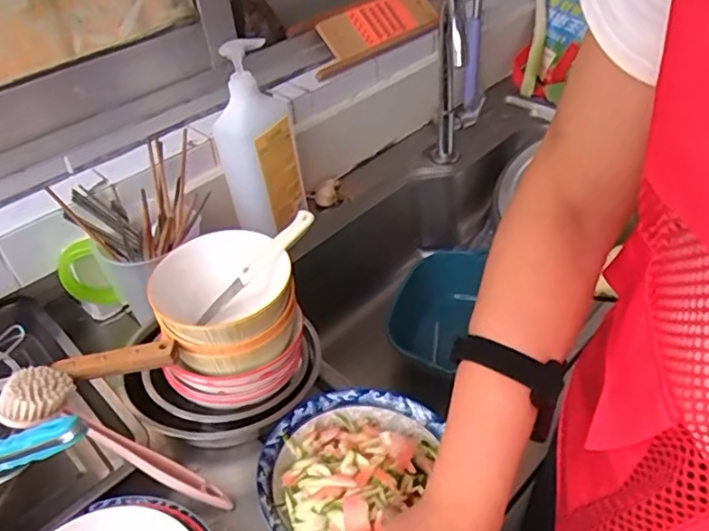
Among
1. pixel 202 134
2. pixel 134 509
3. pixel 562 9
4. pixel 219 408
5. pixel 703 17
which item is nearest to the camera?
pixel 703 17

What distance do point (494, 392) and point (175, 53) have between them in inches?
25.66

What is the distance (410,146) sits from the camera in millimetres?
1118

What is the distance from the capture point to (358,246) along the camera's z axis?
1.006 metres

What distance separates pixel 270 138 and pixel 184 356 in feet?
1.050

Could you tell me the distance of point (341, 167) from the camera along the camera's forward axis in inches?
39.99

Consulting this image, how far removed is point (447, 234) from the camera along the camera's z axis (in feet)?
3.695

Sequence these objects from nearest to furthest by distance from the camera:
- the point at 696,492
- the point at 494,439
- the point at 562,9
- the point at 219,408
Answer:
the point at 696,492, the point at 494,439, the point at 219,408, the point at 562,9

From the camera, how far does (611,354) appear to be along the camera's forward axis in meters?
0.411

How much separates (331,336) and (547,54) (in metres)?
0.717

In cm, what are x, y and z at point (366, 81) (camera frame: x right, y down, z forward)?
(2.0, -31.2, 99.8)

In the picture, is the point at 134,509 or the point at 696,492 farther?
the point at 134,509

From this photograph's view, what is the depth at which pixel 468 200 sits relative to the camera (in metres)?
1.127

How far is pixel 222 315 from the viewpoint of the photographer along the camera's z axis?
64.4 centimetres

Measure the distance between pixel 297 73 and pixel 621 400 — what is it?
762 mm

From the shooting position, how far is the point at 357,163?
1.044 meters

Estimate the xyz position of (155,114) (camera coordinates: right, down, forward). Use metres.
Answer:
(-0.279, -0.211, 0.813)

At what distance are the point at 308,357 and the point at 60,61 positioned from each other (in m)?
0.468

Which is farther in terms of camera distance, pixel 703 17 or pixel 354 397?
pixel 354 397

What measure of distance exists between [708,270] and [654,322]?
0.074m

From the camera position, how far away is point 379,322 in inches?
41.70

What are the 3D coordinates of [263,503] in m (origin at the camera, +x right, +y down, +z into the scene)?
(-0.082, 0.215, 0.524)

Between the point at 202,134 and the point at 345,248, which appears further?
the point at 345,248
